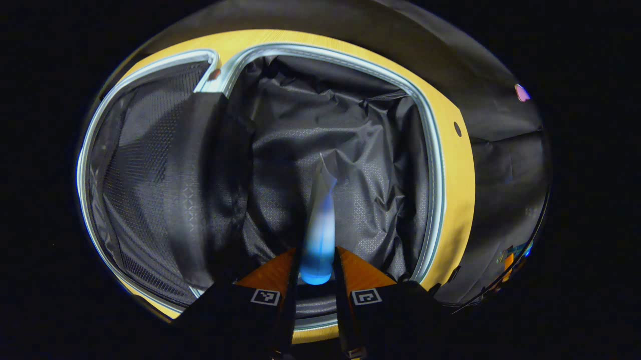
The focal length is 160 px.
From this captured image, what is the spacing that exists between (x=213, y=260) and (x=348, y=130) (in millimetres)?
201

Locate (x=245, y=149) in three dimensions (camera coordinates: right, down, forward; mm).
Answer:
(-68, -35, 134)

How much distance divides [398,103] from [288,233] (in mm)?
230

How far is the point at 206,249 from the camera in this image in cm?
7.9

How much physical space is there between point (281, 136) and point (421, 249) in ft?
0.710

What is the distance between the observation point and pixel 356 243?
0.173 m

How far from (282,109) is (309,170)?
8.3 centimetres

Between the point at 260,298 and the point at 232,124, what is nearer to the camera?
the point at 260,298

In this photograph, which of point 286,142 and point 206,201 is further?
point 286,142

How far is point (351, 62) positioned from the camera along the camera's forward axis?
0.131 metres

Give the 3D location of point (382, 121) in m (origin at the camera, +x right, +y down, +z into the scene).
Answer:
(0.090, -0.098, 0.200)

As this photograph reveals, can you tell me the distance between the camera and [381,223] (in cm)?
18.3

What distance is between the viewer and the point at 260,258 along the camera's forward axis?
0.140 m

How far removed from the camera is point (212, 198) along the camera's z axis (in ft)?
0.295

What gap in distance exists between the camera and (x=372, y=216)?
0.180m

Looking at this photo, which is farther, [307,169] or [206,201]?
[307,169]

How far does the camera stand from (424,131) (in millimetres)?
153
